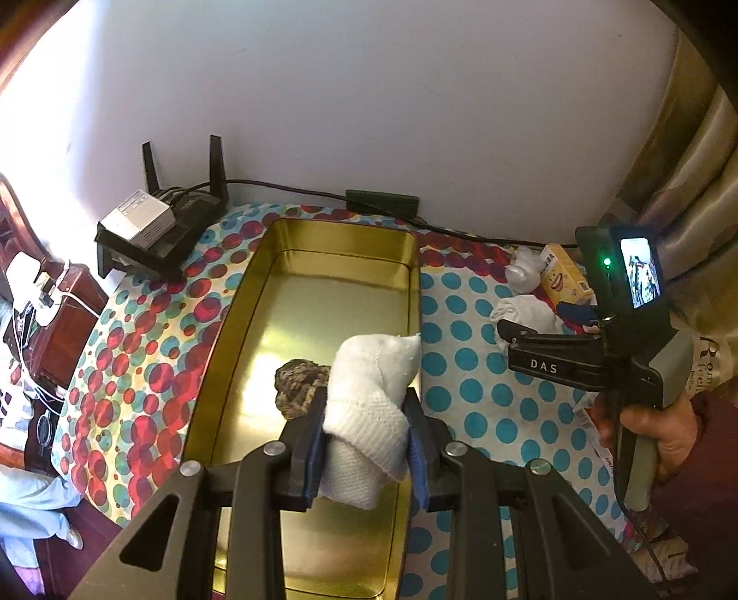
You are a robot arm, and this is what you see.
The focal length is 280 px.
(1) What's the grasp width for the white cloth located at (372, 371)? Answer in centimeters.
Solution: About 3.0 centimeters, judging by the image.
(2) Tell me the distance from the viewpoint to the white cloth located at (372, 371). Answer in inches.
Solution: 4.2 inches.
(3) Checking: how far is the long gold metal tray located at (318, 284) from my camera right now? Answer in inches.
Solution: Roughly 11.5 inches.
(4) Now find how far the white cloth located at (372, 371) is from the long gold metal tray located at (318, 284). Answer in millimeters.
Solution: Around 200 millimeters, point to point.
